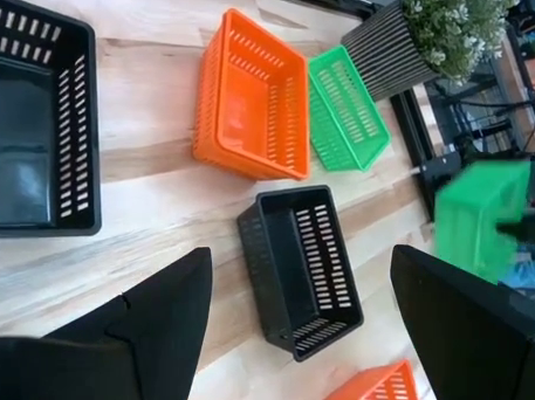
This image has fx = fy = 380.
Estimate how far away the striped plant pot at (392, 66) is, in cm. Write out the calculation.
Real span ≈ 12.8 cm
Edge pixels: (370, 18), (405, 90)
Span in the image = √((405 − 370)² + (90 − 18)²) = 80 px
Distance = focal length × real span / span in the image = 380 × 12.8 / 80 = 60.8 cm
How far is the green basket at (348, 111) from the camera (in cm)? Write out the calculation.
Real span ≈ 16.7 cm
Edge pixels: (310, 61), (367, 169)
Span in the image = √((367 − 310)² + (169 − 61)²) = 122 px
Distance = focal length × real span / span in the image = 380 × 16.7 / 122 = 52.0 cm
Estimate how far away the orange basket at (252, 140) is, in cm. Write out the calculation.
Real span ≈ 16.3 cm
Edge pixels: (249, 176), (264, 30)
Span in the image = √((264 − 249)² + (176 − 30)²) = 147 px
Distance = focal length × real span / span in the image = 380 × 16.3 / 147 = 42.1 cm
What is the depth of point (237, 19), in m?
0.39
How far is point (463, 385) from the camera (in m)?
0.07
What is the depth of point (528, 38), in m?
1.97
